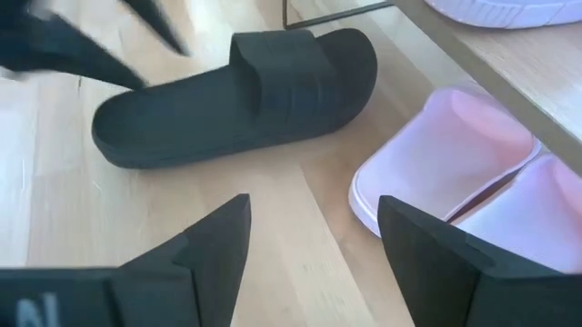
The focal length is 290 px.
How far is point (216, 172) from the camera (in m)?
0.287
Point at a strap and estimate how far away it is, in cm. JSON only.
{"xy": [284, 54], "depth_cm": 28.4}
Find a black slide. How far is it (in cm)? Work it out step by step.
Location: (289, 91)
Edges: (93, 123), (377, 64)
Size in the image = √((377 − 93)² + (123 − 64)²) = 290 px
True size ≈ 27.7 cm
Depth = focal length × true size ÷ size in the image = 290 × 27.7 ÷ 290 = 27.7 cm
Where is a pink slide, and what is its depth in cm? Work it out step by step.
Location: (464, 144)
Edges: (400, 132), (468, 200)
Size in the image = √((468 − 400)² + (200 − 132)²) = 96 px
True size ≈ 8.3 cm
Depth = focal length × true size ÷ size in the image = 290 × 8.3 ÷ 96 = 25.1 cm
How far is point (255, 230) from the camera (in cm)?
25.6
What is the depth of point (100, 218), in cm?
26.3
